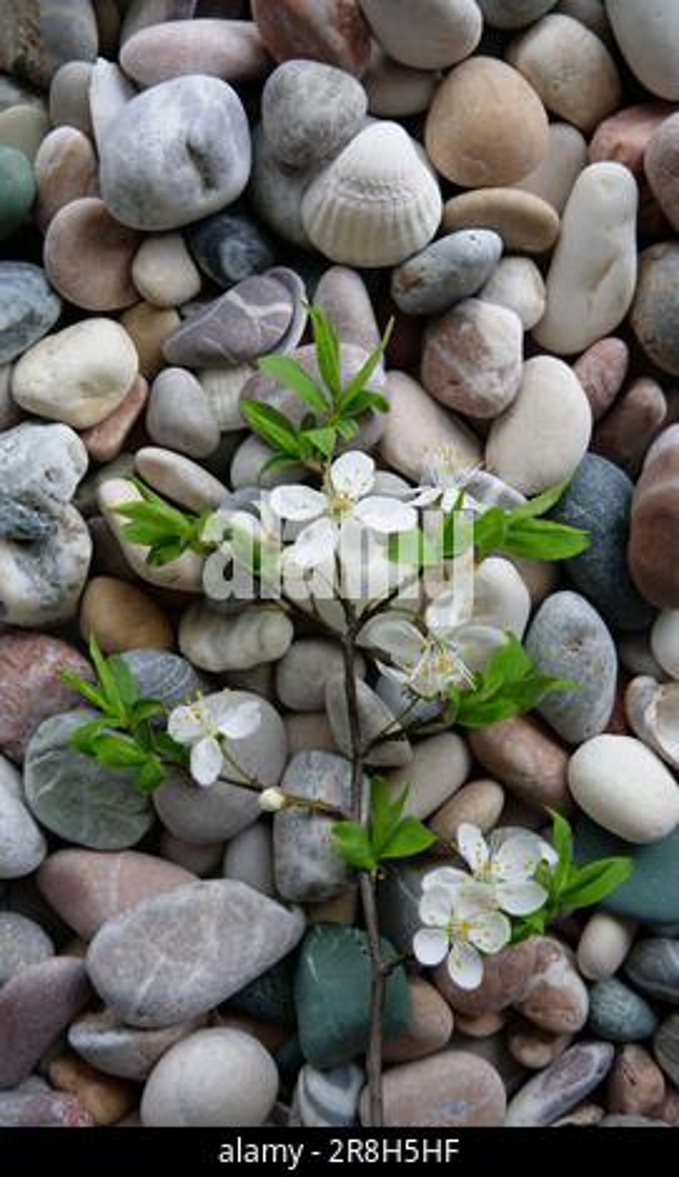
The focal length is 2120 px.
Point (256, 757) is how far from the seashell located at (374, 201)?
From the seashell located at (374, 201) to point (256, 757) it is 12.4 cm.

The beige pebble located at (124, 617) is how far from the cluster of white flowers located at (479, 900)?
From the cluster of white flowers located at (479, 900) to the beige pebble located at (124, 617) it is 10.4 cm.

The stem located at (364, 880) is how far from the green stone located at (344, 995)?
From the green stone located at (344, 995) to the stem located at (364, 880) it is 2.8 cm.

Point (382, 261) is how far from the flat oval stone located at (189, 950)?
From the flat oval stone located at (189, 950) to point (382, 261) it is 15.6 cm.

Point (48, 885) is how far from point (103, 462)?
From point (103, 462) to point (48, 885) it is 9.4 cm.

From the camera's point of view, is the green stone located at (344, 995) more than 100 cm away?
Nope.

